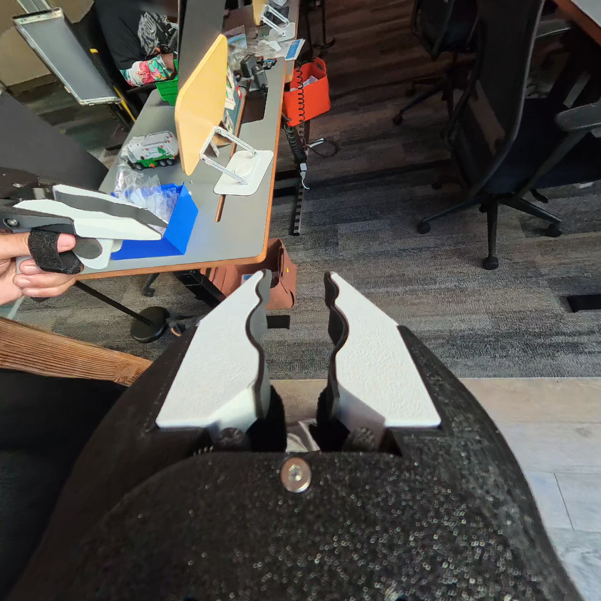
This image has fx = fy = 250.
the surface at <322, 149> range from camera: 2.0 metres
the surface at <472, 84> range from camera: 1.1 metres
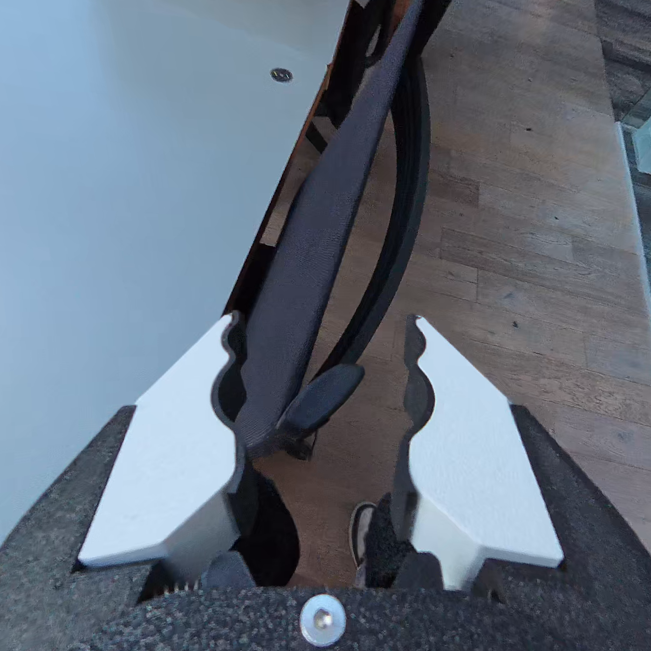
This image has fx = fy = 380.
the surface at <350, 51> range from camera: 1.1 metres
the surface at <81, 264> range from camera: 0.4 metres
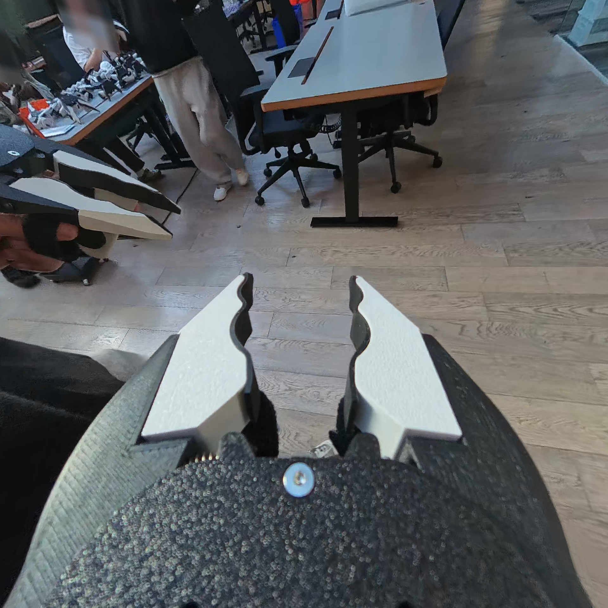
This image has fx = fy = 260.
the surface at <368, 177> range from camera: 2.0 metres
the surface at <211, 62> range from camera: 1.3 metres
